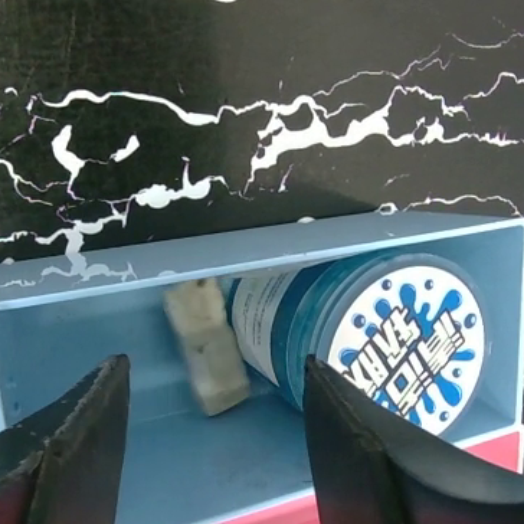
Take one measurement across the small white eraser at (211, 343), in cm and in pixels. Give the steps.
Actual size ~ 2.0 cm
Endpoints: (183, 353), (234, 337)
Size in the image = sqrt((234 - 183)**2 + (353 - 337)**2) = 53 px
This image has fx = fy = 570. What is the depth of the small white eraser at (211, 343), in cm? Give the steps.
Depth = focal length * actual size / size in the image = 570 * 2.0 / 53 = 21.5 cm
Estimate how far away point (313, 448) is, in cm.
13.4
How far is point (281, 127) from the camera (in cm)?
21.6
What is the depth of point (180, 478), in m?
0.18
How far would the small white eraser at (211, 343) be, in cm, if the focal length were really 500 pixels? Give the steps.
Depth = focal length * actual size / size in the image = 500 * 2.0 / 53 = 18.9 cm
